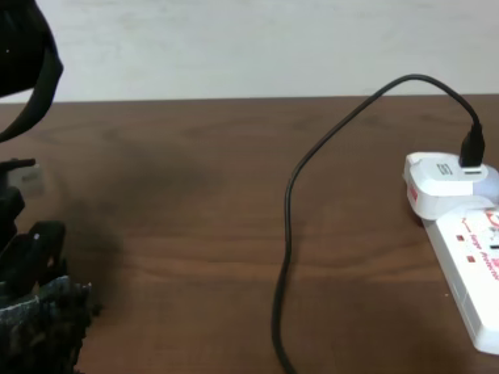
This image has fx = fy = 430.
<question>Say how far the tool tip is from the white adapter near (482, 249).</question>
<answer>24.8 cm</answer>
